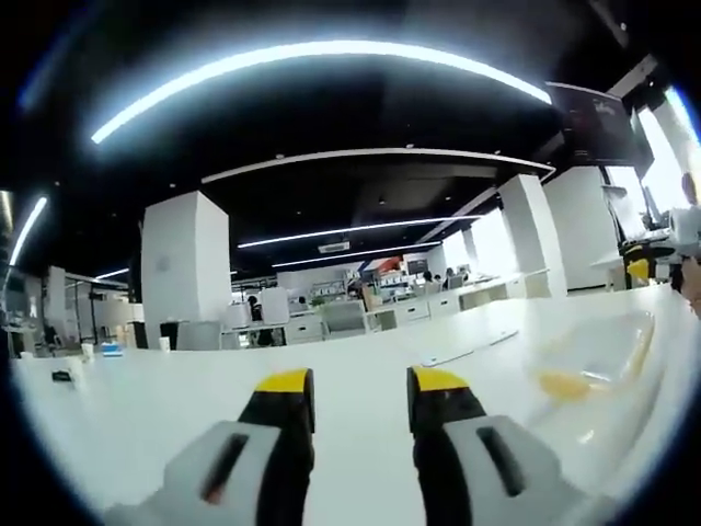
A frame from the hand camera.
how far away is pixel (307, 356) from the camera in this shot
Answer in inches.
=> Maybe 29.8 inches.
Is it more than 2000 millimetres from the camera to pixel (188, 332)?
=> no
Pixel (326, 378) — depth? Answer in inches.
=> Pixel (326, 378) sits about 19.7 inches away.
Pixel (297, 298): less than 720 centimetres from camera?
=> yes
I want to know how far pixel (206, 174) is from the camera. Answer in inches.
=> Pixel (206, 174) sits about 99.6 inches away.
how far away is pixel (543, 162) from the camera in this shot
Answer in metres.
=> 3.399 metres or so.
